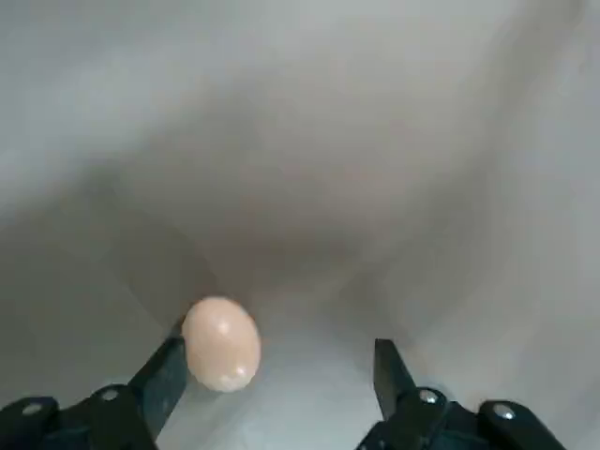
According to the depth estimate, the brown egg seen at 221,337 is 6.8 inches from the camera.
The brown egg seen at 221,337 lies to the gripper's left.
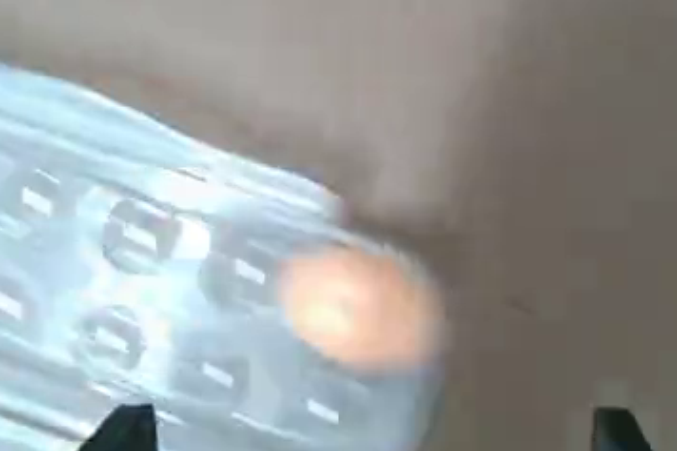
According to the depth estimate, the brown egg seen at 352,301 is 10.1 inches from the camera.
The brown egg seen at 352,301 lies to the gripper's left.
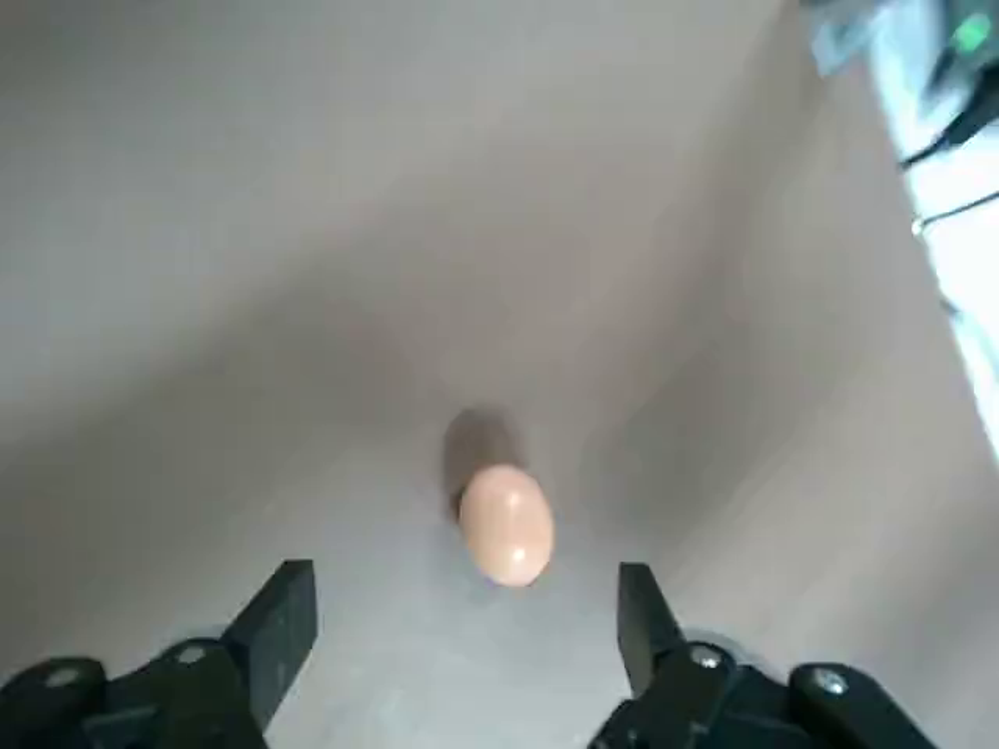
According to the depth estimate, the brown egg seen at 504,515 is 10.3 inches from the camera.
